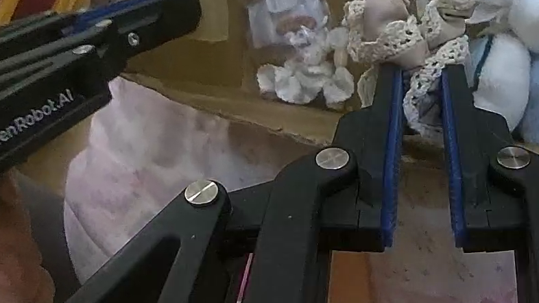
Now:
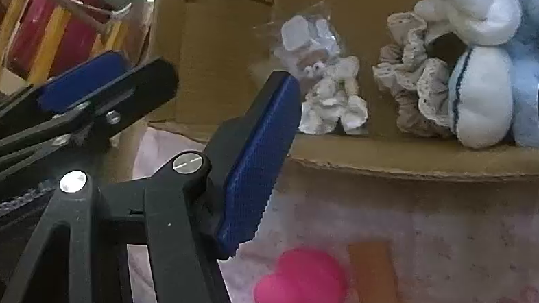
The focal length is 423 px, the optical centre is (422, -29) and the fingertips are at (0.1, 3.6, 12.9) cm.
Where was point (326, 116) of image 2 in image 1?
[307, 85]
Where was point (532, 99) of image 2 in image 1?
out of view
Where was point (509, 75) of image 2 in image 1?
[528, 67]
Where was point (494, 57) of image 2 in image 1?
[516, 46]
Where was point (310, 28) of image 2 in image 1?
out of view
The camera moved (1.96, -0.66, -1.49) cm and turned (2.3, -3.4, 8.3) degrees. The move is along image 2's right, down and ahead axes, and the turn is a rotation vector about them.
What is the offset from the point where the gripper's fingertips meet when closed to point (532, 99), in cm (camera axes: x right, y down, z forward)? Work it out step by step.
In image 1: out of view, so can't triangulate
Estimated depth: about 15.9 cm
Right of the camera: about 4.4 cm
Down from the camera: about 5.1 cm
From the fingertips = (right, down, depth) - fingertips = (4.4, 5.1, 15.9) - (0.1, 3.6, 12.9) = (4.3, 1.5, 3.0) cm
Between the fingers? no
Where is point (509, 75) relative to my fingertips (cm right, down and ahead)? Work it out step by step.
In image 1: (528, 67)
Lens distortion: small
Without the rotation = (528, 67) rotated by (-2.3, 3.4, -8.3) degrees = (571, 68)
Parallax in x = 571 - 509 = 62 px
Pixels from centre = 571 - 422 = 149 px
Depth = (focal length * move right - pixels from centre * move ahead) / parallax = (423 * 1.96 - 149 * (-1.49)) / 62 = (829.08 - (-222.01)) / 62 = 1051.09 / 62 = 17.0 cm
Right of the camera: about 3.6 cm
Down from the camera: about 4.3 cm
From the fingertips = (right, down, depth) - fingertips = (3.6, 4.3, 17.0) - (0.1, 3.6, 12.9) = (3.5, 0.7, 4.1) cm
Between the fingers? no
